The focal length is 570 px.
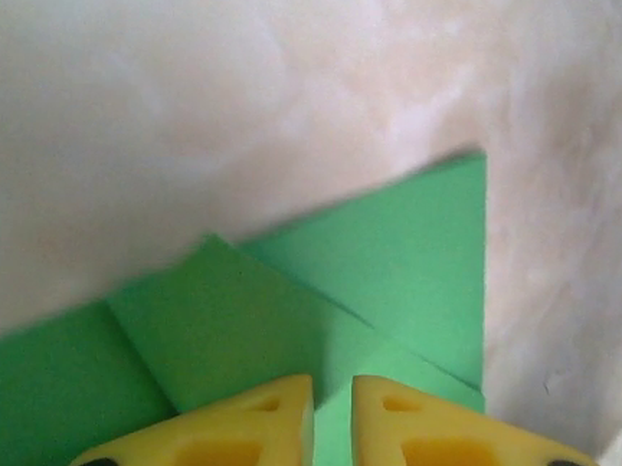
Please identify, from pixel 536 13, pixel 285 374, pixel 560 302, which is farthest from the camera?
pixel 560 302

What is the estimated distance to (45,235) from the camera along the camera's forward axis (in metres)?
0.064

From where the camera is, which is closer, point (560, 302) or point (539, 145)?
point (539, 145)

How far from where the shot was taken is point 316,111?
8.4 centimetres

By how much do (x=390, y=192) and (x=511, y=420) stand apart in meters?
0.089

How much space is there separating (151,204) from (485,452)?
51mm

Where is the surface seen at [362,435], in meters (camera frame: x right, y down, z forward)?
(0.007, 0.025, 0.073)

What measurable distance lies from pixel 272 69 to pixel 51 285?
0.039 m

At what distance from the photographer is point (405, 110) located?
9.7 centimetres

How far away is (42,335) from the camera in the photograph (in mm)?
66

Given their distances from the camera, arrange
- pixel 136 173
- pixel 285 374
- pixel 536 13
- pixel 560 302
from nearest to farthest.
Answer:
pixel 136 173, pixel 285 374, pixel 536 13, pixel 560 302

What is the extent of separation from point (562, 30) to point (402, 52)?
54 millimetres

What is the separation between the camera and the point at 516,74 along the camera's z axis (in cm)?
11.6

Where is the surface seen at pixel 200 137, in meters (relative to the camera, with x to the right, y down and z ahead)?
(-0.014, -0.012, 0.073)

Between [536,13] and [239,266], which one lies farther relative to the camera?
[536,13]

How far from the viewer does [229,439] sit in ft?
0.240

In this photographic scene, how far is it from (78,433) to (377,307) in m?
0.052

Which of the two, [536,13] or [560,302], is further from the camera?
[560,302]

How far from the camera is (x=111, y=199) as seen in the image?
0.068 metres

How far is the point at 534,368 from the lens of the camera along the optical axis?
6.06 inches

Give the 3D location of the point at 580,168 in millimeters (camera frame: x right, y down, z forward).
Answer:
(71, -17, 145)

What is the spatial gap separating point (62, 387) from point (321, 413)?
1.79 inches

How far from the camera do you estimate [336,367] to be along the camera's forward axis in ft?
0.320
